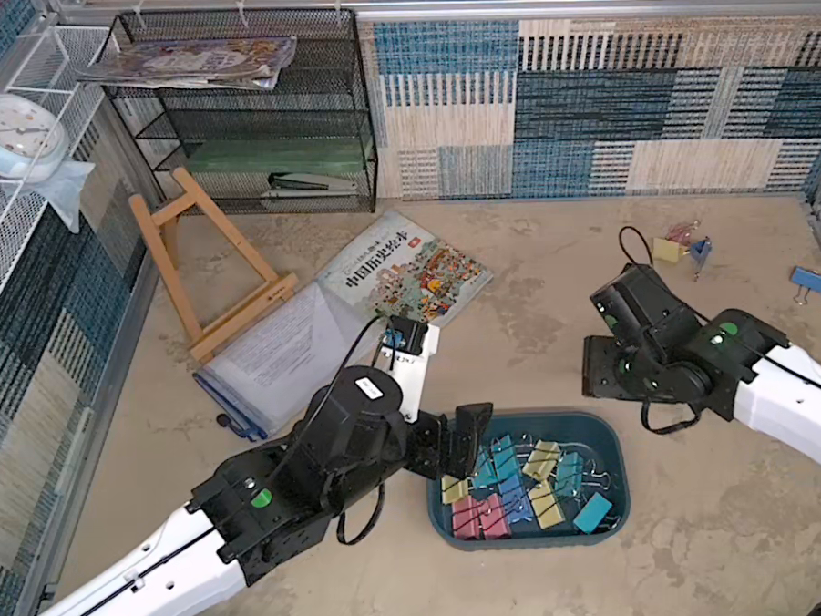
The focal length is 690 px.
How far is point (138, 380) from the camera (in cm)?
101.4
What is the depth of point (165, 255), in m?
0.937
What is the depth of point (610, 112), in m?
1.128
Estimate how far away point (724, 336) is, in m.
0.568
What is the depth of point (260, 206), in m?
1.093
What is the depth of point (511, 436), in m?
0.929
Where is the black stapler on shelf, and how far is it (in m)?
(280, 180), 1.124 m
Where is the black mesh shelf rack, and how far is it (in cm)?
(301, 143), 110.5 cm
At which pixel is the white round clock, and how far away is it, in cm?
(30, 139), 77.2 cm
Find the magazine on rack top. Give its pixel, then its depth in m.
(253, 64), 0.884 m
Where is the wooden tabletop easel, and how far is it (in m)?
(201, 345), 0.993 m
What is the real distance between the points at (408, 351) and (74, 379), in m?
0.644
